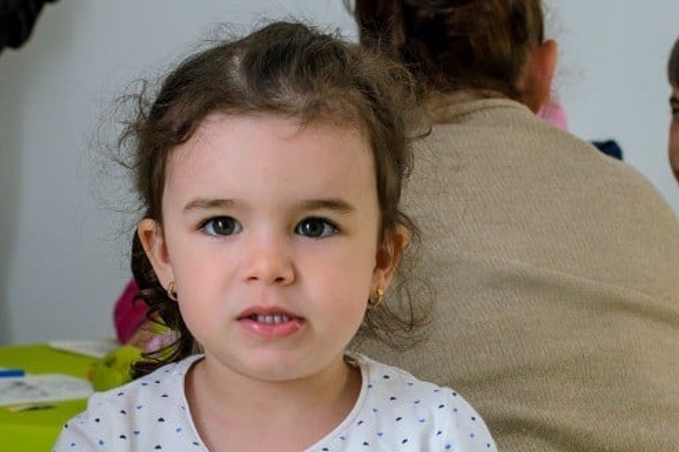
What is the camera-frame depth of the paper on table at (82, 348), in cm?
274.4
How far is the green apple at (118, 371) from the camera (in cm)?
222.5
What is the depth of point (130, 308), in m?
2.785
